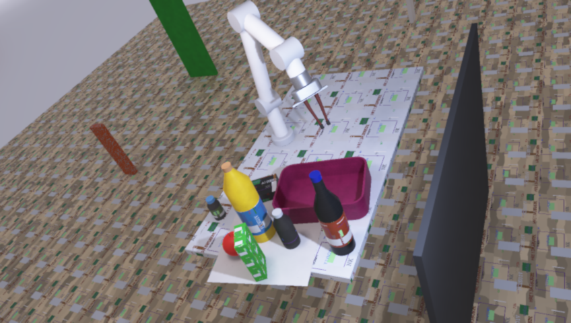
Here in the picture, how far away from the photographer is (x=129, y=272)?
2693 millimetres

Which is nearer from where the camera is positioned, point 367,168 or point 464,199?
point 367,168

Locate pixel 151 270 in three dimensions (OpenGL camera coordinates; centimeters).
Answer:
(-80.7, -66.0, -264.1)

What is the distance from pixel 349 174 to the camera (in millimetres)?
1531

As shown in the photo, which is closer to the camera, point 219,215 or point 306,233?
point 306,233

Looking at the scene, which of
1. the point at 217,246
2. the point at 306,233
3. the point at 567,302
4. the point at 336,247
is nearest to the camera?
the point at 336,247

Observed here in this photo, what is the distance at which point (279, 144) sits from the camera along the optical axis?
5.873 feet

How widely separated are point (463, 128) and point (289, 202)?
641 mm

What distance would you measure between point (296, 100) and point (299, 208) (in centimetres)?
34.4

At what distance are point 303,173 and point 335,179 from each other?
120 millimetres

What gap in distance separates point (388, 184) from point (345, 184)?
42.92 inches

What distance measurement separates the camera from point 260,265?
1290 millimetres

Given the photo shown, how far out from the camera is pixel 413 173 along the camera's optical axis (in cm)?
251.3

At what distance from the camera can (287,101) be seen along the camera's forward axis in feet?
6.743

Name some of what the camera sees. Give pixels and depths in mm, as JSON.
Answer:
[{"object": "bin", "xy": [334, 179], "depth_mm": 1537}, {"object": "bottle", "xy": [285, 229], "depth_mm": 1313}]

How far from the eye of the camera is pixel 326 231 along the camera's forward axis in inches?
48.41

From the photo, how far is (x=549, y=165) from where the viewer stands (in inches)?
88.14

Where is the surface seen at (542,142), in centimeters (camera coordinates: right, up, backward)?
(138.9, 10.0, -236.6)
